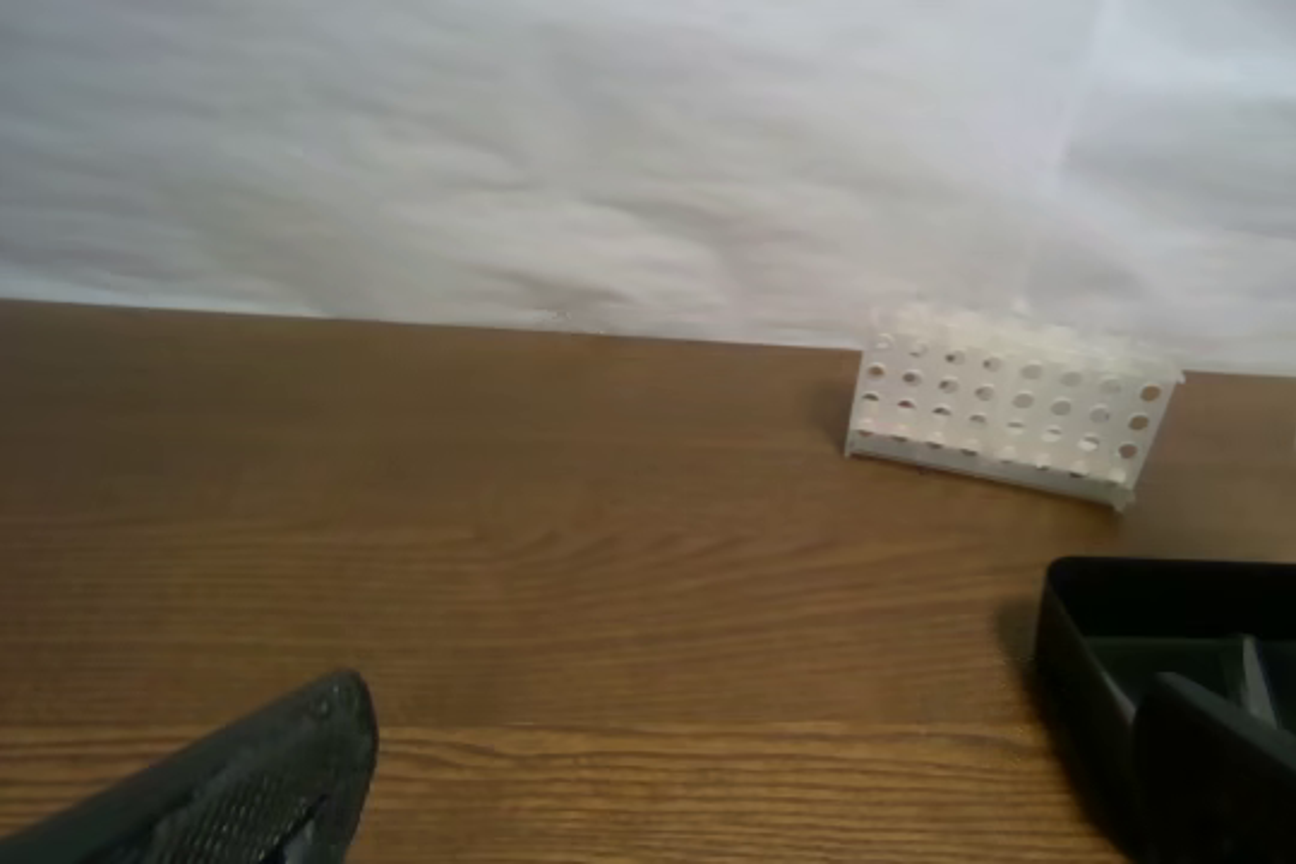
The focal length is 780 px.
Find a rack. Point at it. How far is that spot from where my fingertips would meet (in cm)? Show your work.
Where the fingertips would meet: at (748, 721), depth ≈ 9.6 cm
Rack: at (1014, 411), depth ≈ 48.7 cm
Ahead = object depth − fingertip depth = 48.7 − 9.6 = 39.1 cm
Right of the fingertips ≈ 16.8 cm
Down from the fingertips ≈ -5.0 cm
Distance = √(ahead² + right² + down²) = √(39.1² + 16.8² + (-5.0)²) = 42.8 cm
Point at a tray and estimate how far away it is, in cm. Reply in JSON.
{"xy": [1268, 685], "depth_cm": 35.3}
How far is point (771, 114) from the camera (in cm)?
55.5
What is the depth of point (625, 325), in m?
0.631
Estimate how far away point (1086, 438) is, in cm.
48.4
